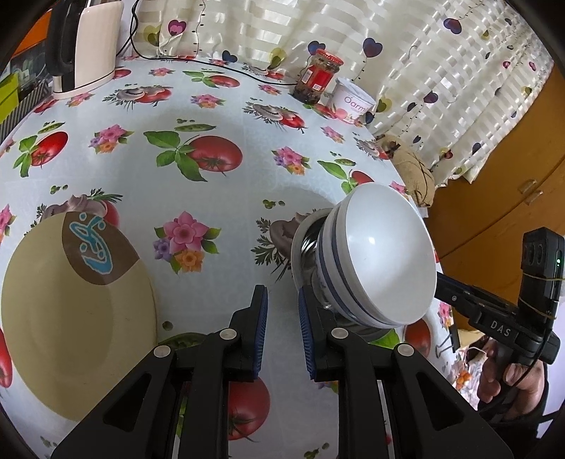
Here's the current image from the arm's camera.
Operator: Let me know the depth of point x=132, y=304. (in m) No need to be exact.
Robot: 0.11 m.
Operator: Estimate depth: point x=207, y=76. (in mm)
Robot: 339 mm.
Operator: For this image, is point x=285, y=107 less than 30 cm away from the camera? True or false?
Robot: False.
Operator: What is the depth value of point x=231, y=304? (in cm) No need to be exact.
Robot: 16 cm.
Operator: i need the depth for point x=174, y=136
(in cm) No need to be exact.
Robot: 22 cm.
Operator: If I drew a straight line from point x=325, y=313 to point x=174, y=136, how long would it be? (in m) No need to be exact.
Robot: 0.25 m.
